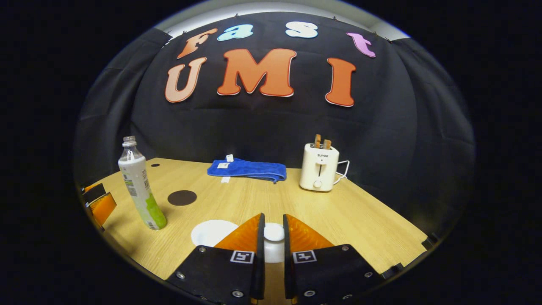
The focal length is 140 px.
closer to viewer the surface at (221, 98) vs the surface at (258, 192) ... The surface at (258, 192).
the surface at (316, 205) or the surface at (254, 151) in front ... The surface at (316, 205).
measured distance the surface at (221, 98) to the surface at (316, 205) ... 70.2 cm.
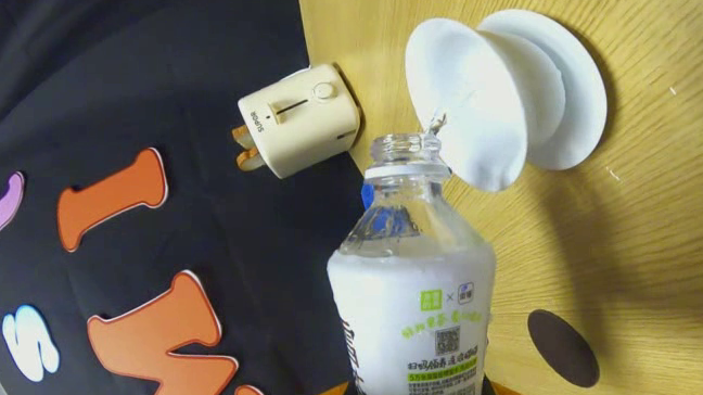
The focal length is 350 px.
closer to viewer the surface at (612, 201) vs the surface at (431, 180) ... The surface at (431, 180).
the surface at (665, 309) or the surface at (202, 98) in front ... The surface at (665, 309).
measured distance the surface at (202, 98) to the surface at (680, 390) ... 87.0 cm.
